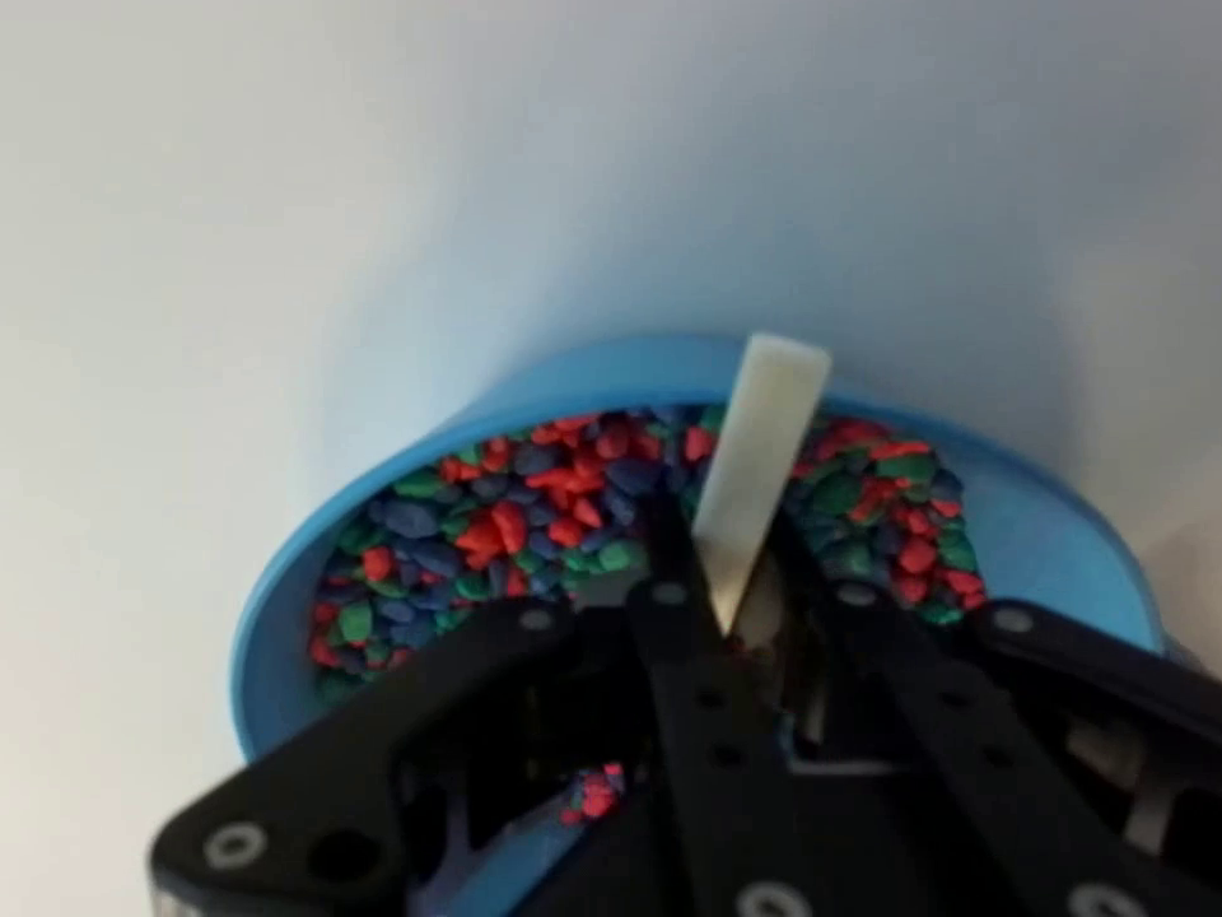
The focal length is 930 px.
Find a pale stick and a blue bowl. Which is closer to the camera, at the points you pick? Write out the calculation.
Pale stick: at (765, 426), depth ~ 13.4 cm
Blue bowl: at (1038, 535), depth ~ 17.2 cm
Comparison: 13.4 < 17.2
Answer: pale stick
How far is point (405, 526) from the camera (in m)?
0.179
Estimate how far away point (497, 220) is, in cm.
18.9
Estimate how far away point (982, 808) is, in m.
0.081
